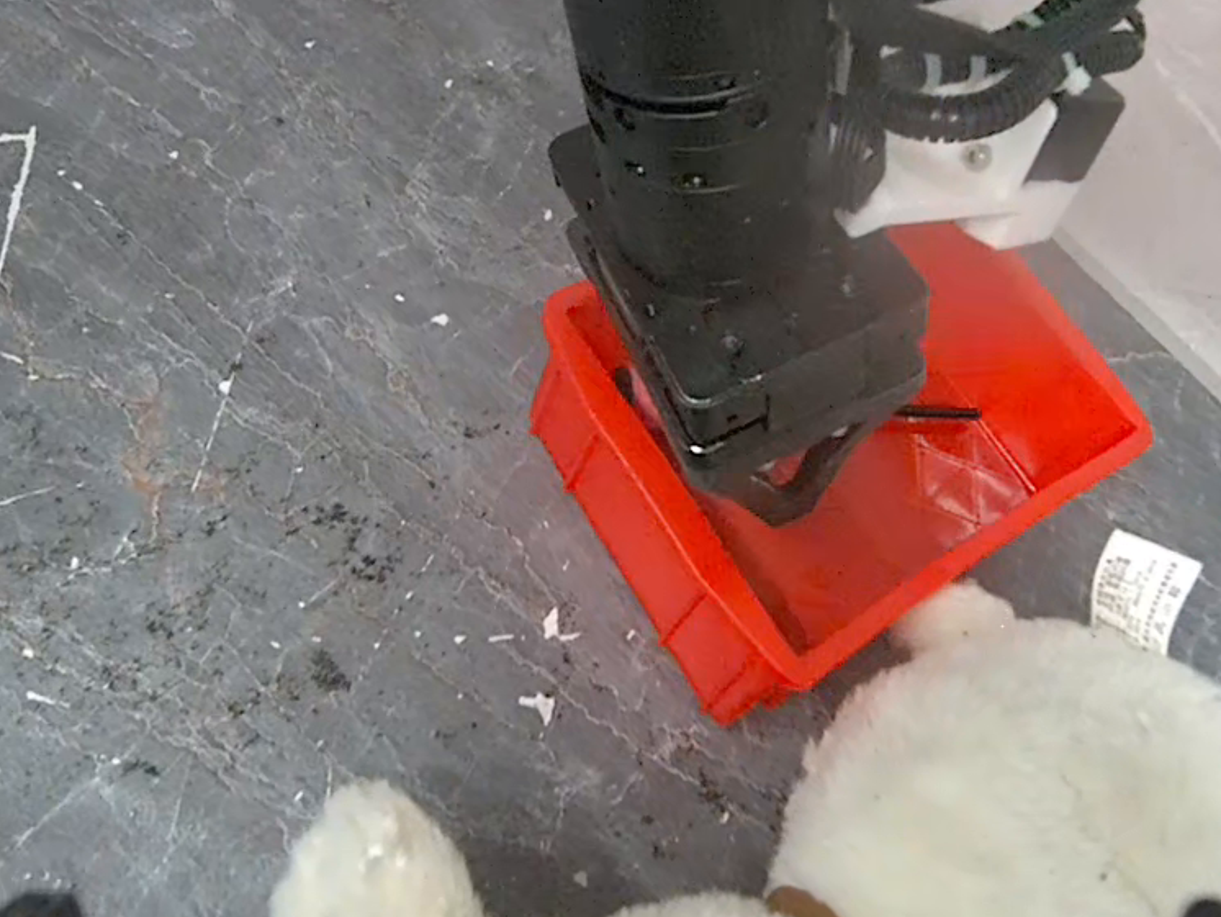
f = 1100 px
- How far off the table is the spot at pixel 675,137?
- 184 mm
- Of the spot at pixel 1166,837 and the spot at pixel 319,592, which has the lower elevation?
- The spot at pixel 319,592
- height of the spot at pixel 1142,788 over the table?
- 106 mm
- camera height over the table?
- 326 mm
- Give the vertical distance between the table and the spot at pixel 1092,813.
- 100 mm
